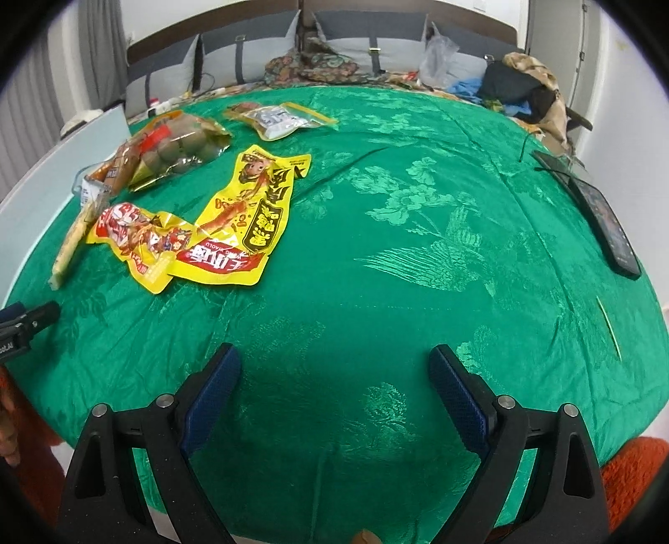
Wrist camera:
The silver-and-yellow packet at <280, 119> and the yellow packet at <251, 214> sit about 7.2 in from each other.
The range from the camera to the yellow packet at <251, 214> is 6.4 in.
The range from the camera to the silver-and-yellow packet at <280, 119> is 10.6 in.
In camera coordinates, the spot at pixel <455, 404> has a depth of 3.1 in.
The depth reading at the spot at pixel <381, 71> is 35.5 in.
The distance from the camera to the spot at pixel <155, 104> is 32.3 in.
